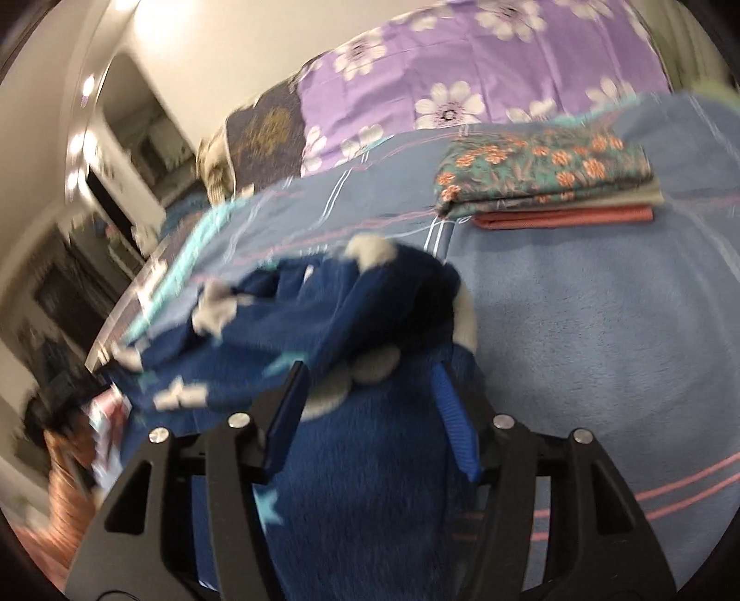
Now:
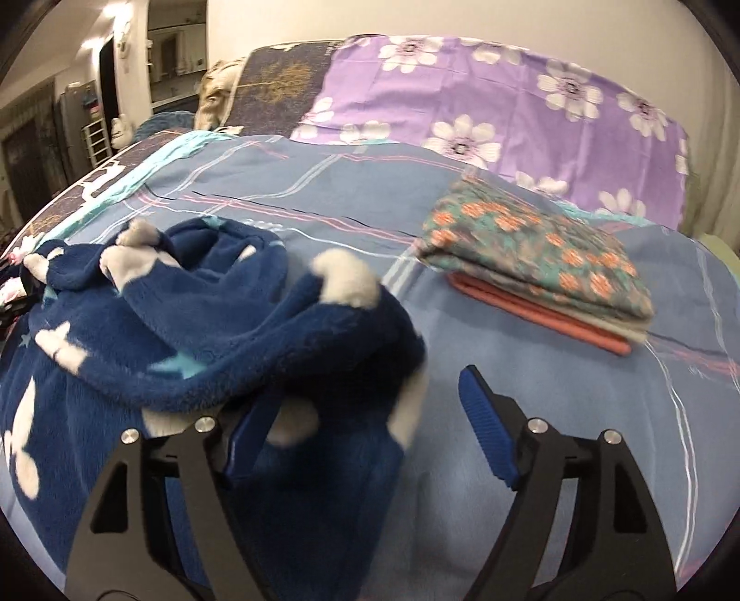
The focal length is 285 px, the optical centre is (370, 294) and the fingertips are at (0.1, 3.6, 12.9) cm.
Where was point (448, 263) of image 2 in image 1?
[465, 210]
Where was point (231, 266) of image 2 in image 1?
[299, 289]
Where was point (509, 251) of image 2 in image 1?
[507, 178]
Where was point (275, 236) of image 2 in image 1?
[325, 254]
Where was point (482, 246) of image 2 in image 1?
[483, 184]
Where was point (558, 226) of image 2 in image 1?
[543, 139]
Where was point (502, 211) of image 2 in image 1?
[491, 149]
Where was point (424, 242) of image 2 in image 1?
[439, 203]
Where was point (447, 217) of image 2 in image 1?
[448, 177]
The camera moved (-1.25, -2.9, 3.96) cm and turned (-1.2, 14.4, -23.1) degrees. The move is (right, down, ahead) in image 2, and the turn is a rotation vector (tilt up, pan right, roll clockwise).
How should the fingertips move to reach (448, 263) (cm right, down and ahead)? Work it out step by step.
Match in image 1: (465, 210)
Lens distortion: too large to triangulate
Depth ≈ 21.9 cm
Right of the camera ≈ 6.2 cm
Down from the camera ≈ -2.4 cm
Offset = (right, down, depth) - fingertips = (6.2, -2.4, 21.9) - (0.1, 3.6, 12.9) = (6.1, -6.0, 9.0) cm
If I closed now, would that point be between the fingertips? no
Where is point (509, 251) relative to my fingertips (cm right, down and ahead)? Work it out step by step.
Match in image 1: (507, 178)
Lens distortion: too large to triangulate
Depth ≈ 20.3 cm
Right of the camera ≈ 11.0 cm
Down from the camera ≈ -3.4 cm
Offset = (right, down, depth) - fingertips = (11.0, -3.4, 20.3) - (0.1, 3.6, 12.9) = (10.9, -7.0, 7.4) cm
If I closed now, would that point be between the fingertips? no
